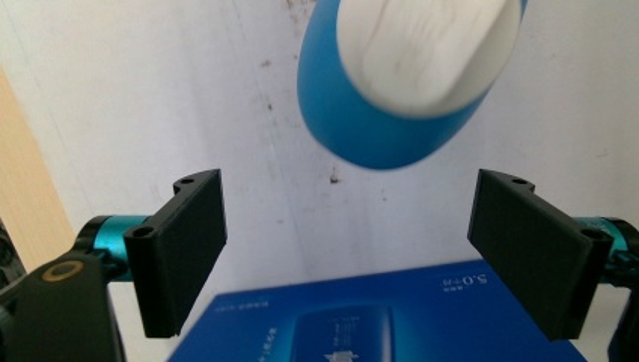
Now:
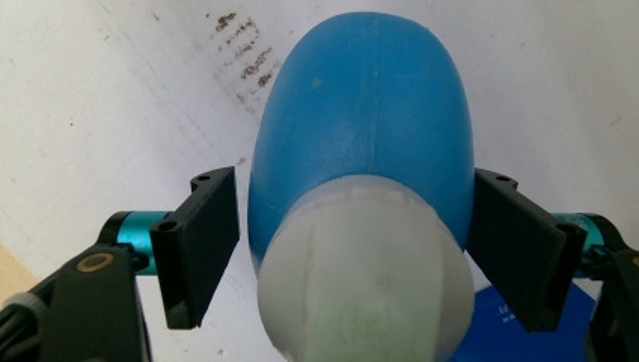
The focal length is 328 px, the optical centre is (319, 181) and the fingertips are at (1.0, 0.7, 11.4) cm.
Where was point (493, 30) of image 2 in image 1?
[535, 33]
